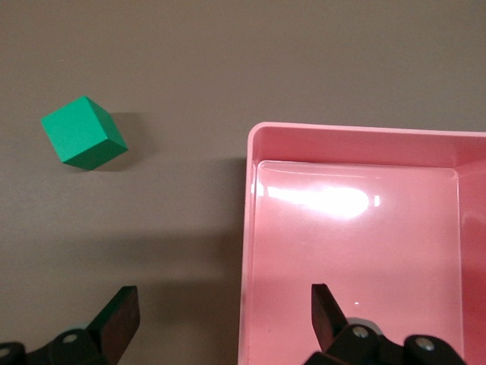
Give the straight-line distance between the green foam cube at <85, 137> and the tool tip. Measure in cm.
Approx. 20.4 centimeters
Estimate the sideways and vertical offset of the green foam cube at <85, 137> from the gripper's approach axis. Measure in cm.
Left by 13.7 centimeters / up by 9.0 centimeters
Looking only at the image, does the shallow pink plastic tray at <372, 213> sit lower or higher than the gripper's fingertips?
Higher
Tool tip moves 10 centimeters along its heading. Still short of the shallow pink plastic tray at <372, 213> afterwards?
Yep
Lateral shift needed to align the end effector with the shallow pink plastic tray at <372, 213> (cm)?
Right by 14.9 centimeters
